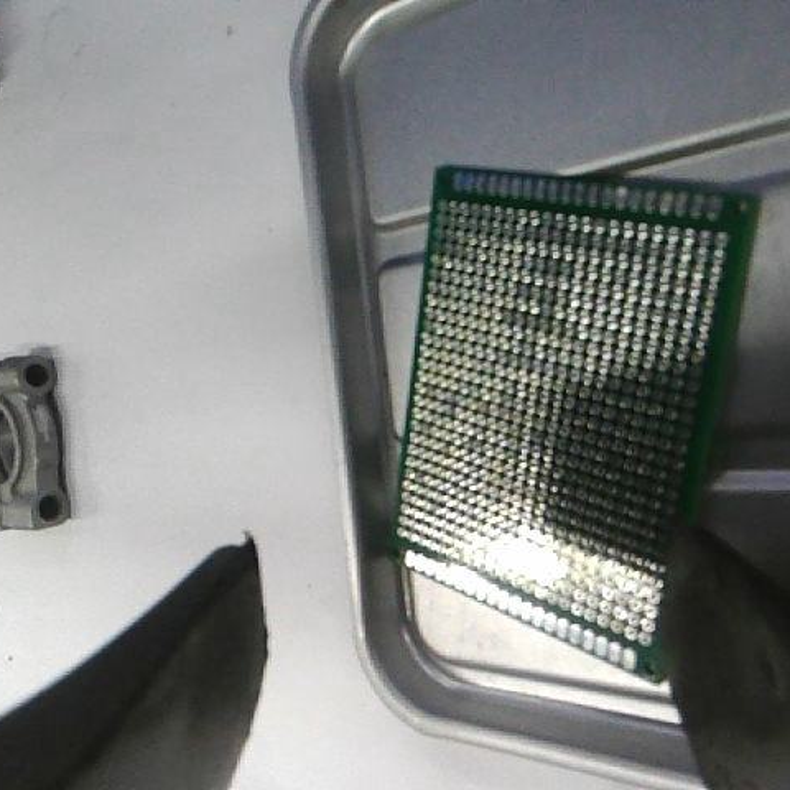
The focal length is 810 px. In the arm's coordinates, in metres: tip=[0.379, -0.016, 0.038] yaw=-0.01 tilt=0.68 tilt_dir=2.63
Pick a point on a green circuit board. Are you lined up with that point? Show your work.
Green circuit board: at (580, 297)
Where the gripper would land if it went straight down: (567, 550)
Offset right in the image: about 0.005 m
Offset up in the image: about 0.043 m
Image right, in the arm's axes = (cos(yaw), sin(yaw)) = (cos(-0.01), sin(-0.01)) = (1.000, -0.010)
Image up, in the arm's axes = (-sin(yaw), cos(yaw)) = (0.010, 1.000)
Move = offset right * image right + offset up * image up = 0.005 * (1.000, -0.010) + 0.043 * (0.010, 1.000) = (0.005, 0.043) m
Goal = tip + move = (0.379, -0.016) + (0.005, 0.043) = (0.384, 0.027) m
Length of the move = sqrt(0.005^2 + 0.043^2) = 0.043 m
Lined up (within 0.02 m)? 0.043 >= 0.02, so no
